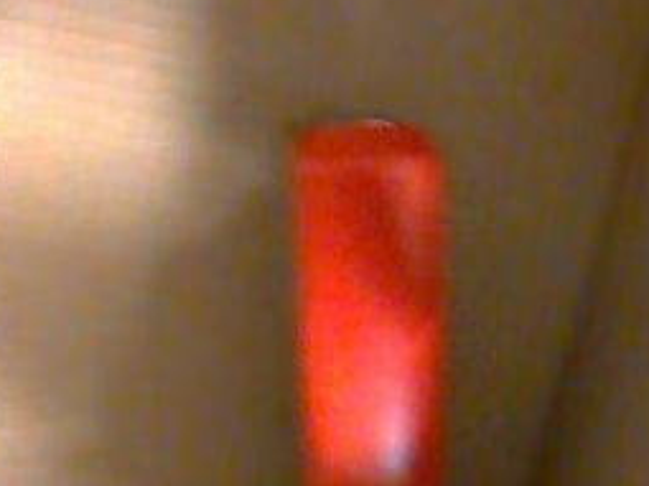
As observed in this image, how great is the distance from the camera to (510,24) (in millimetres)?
144

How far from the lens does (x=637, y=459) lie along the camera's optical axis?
125mm

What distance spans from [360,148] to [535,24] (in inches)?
2.20

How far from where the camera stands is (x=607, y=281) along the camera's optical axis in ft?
0.49

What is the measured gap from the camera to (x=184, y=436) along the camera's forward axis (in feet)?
0.53

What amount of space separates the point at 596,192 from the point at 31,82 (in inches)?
4.03

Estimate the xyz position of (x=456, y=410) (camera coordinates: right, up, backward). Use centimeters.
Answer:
(2.6, -3.3, -16.2)

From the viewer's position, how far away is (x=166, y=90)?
14.4 centimetres

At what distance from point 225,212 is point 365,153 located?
0.05 meters

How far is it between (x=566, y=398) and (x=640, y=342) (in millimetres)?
30

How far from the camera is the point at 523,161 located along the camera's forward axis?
0.494 ft

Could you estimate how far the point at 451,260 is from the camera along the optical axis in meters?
0.15

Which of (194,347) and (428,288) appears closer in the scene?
(428,288)

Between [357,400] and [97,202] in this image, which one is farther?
[97,202]

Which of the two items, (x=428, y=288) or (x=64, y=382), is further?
(x=64, y=382)

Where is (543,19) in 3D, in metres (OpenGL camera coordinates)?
(0.038, 0.039, -0.145)

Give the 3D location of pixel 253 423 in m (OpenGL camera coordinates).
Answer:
(-0.014, -0.035, -0.160)

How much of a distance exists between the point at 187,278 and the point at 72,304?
0.85 inches

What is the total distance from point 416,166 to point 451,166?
0.147 ft

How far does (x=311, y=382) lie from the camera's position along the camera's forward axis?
115 millimetres

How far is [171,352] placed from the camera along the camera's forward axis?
0.16 meters
